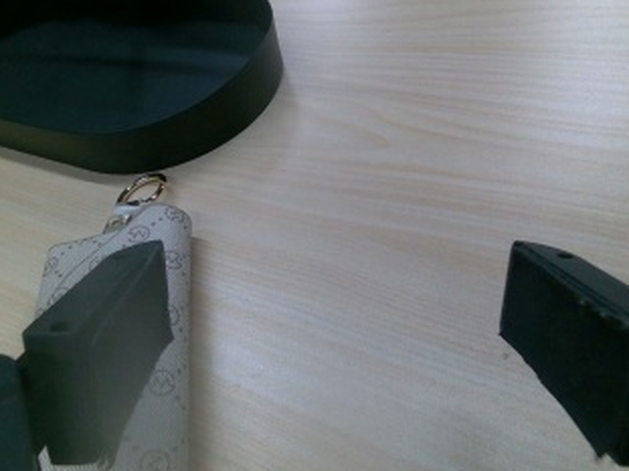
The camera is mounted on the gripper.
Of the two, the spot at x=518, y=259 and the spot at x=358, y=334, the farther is the spot at x=358, y=334.
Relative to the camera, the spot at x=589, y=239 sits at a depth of 171 mm.
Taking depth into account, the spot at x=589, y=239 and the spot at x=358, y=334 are 96 mm apart.
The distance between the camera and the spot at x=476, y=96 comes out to 228 mm.
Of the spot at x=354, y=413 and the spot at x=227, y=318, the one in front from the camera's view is the spot at x=354, y=413.
